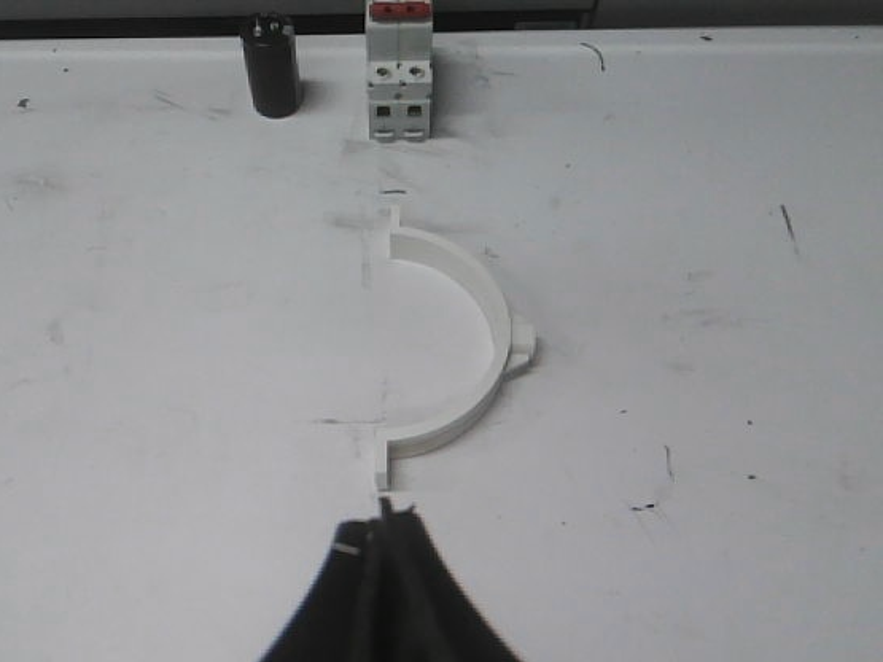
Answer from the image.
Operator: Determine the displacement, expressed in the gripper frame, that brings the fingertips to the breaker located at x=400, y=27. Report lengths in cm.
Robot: right: 1.1 cm, up: 9.1 cm, forward: 34.9 cm
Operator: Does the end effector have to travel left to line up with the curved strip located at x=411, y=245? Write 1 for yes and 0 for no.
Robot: 0
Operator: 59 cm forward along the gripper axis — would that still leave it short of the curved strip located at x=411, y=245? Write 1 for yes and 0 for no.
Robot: 0
